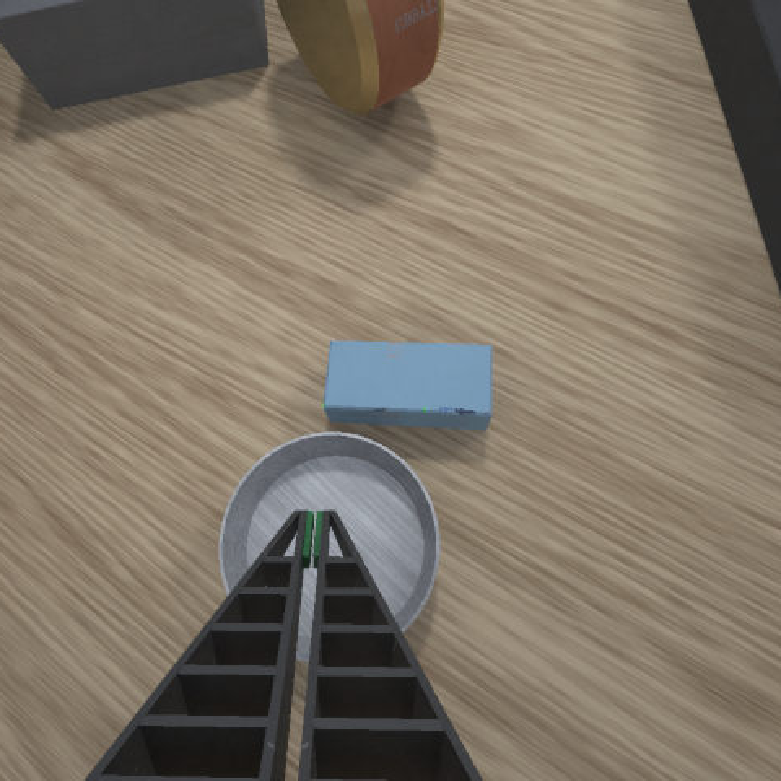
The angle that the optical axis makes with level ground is 70 deg.
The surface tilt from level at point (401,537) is 0 deg.
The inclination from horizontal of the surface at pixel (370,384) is 0 deg.
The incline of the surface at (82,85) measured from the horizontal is 90 deg.
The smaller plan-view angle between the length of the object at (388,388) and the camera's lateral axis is 4 deg.
